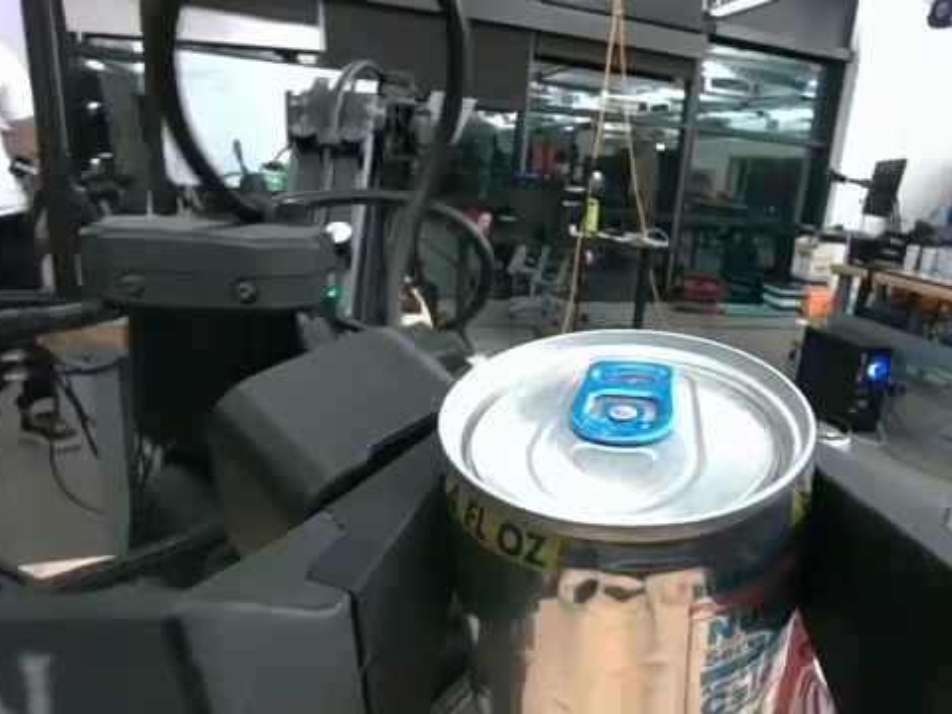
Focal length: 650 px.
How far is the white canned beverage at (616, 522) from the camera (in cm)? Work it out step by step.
Actual size ~ 4.2 cm
Opposite edges: (457, 522), (798, 522)
Size in pixels = 798 - 457 = 341 px
Depth = focal length * actual size / size in pixels = 650 * 4.2 / 341 = 8.0 cm
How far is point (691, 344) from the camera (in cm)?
10.5
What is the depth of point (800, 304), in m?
5.298
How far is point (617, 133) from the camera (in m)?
4.784
